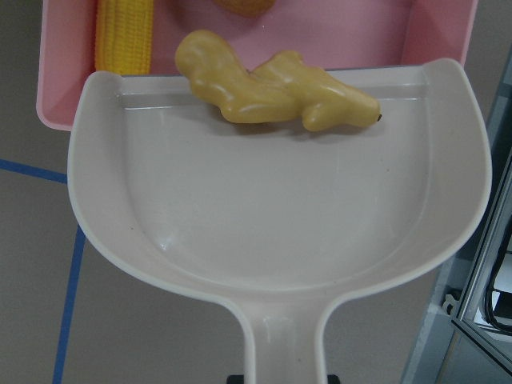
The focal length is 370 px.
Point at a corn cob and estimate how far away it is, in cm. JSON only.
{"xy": [123, 20], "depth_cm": 33.0}
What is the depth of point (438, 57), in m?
0.312
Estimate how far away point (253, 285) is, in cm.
19.2
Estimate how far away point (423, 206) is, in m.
0.206
